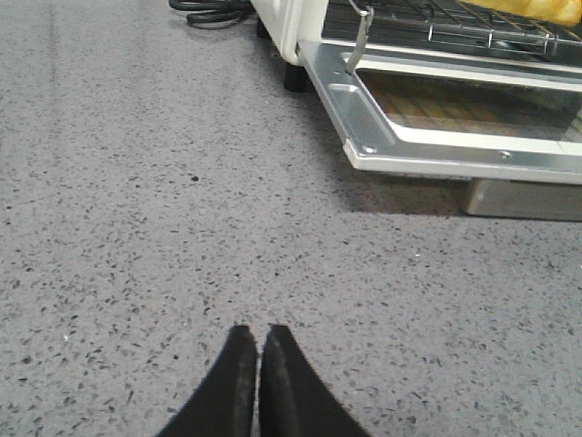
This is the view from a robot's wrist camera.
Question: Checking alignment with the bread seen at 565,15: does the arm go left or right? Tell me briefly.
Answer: In this image, the bread seen at 565,15 sits on the gripper's right.

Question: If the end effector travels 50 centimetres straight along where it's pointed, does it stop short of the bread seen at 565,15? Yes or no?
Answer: no

